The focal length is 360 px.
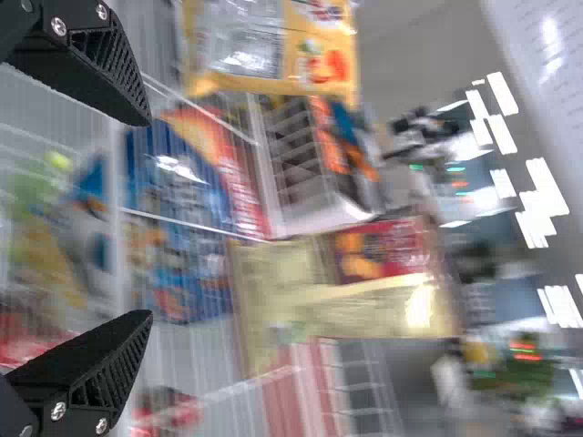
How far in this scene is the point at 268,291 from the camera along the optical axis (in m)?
0.37

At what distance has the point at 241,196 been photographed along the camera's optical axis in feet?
1.63

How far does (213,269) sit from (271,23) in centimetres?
32.0

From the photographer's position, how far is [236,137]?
0.52 meters

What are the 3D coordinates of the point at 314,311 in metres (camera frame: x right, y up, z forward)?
(0.019, -0.097, 0.364)

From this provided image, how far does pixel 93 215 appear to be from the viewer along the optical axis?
445 mm

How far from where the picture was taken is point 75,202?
45.9 centimetres

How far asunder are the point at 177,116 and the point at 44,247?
0.25 metres

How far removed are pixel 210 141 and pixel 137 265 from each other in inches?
7.33

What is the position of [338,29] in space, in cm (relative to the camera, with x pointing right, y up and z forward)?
(5.8, 25.4, 48.3)

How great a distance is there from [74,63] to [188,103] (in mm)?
369

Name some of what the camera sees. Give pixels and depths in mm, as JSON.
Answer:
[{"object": "cream bag", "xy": [363, 290], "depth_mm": 373}]

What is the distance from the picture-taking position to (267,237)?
20.20 inches

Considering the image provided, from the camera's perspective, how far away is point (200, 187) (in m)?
0.46

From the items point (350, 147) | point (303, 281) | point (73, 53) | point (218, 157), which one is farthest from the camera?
point (350, 147)

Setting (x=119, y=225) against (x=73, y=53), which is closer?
(x=73, y=53)

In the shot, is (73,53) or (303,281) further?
(303,281)

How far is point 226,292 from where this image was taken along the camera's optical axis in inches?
18.11
